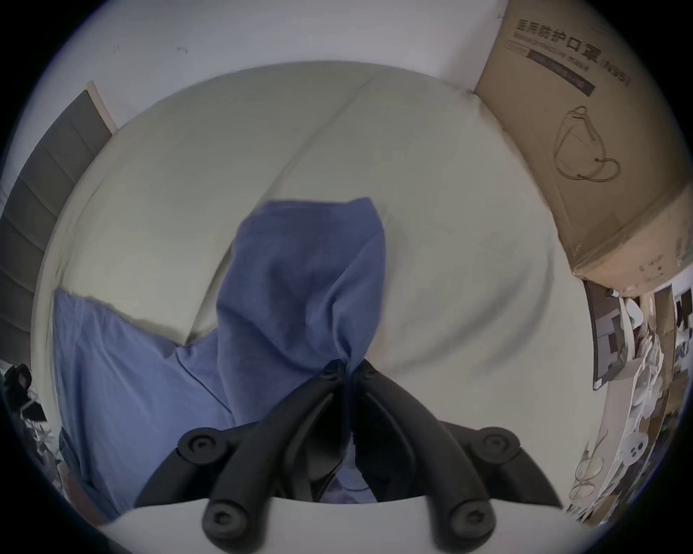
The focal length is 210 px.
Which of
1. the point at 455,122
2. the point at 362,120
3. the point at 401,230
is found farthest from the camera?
the point at 455,122

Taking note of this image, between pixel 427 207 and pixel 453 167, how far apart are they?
3.21 inches

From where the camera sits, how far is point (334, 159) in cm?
17.4

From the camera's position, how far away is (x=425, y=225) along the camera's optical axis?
0.154 meters

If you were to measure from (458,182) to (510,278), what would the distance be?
0.355 ft

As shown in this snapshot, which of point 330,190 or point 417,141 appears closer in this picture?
point 330,190

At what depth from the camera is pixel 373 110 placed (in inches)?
8.49

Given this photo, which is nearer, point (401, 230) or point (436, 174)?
point (401, 230)

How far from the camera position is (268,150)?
19.3 centimetres

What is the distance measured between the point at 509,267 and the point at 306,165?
8.37 inches

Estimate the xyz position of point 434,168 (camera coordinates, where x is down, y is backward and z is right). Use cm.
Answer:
(-11.1, -17.9, 9.0)

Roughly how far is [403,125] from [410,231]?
0.541 ft

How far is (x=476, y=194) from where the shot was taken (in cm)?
17.3

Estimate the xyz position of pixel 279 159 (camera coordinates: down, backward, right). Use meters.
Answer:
(-0.125, -0.188, -0.071)

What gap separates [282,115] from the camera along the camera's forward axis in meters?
0.207

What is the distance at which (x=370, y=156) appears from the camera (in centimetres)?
17.7

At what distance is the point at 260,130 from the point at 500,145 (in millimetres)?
368

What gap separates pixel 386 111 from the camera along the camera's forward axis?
21.7cm

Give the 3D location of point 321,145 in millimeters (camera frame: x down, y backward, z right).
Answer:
(-135, -181, -26)

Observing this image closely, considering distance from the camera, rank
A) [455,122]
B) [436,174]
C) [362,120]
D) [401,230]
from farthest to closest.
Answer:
1. [455,122]
2. [362,120]
3. [436,174]
4. [401,230]

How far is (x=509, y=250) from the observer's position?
0.153 m

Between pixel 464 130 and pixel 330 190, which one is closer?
pixel 330 190

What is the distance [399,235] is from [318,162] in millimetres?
103
